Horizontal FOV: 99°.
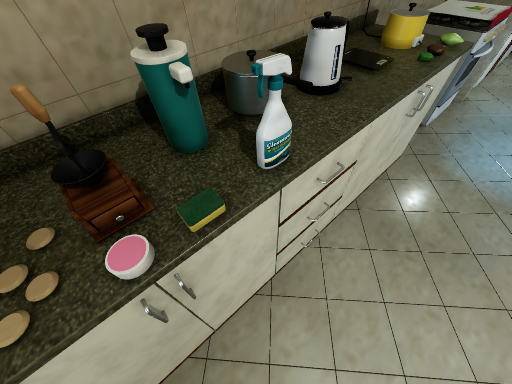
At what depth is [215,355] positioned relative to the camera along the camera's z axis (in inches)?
42.30

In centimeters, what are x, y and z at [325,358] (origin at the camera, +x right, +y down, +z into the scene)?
(33.3, 79.8, 104.8)

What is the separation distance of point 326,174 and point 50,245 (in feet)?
2.709

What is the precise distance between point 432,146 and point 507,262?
1.077 m

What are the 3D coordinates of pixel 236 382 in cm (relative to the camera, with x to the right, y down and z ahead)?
(-9.0, 87.7, 100.7)

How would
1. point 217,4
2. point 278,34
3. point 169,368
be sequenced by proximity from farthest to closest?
point 278,34 > point 169,368 > point 217,4

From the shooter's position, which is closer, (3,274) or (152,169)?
(3,274)

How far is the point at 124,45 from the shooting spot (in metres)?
0.657

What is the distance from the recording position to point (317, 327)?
3.706 ft

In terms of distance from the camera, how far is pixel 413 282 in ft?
4.093

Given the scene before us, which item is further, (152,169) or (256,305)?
(256,305)

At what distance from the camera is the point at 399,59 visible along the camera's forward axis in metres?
1.040

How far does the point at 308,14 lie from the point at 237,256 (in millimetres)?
1154

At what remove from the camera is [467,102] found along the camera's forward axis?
2407 millimetres

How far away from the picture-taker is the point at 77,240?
491 mm

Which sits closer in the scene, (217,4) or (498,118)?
(217,4)

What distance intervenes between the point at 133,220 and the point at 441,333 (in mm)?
1486

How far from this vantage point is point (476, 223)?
1466 millimetres

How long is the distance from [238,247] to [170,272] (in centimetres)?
22.4

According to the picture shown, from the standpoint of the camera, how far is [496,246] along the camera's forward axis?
136.0cm

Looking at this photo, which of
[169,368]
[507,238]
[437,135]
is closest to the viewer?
[169,368]

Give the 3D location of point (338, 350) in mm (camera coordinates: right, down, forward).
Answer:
(402, 772, 1065)

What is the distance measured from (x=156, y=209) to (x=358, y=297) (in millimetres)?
1186
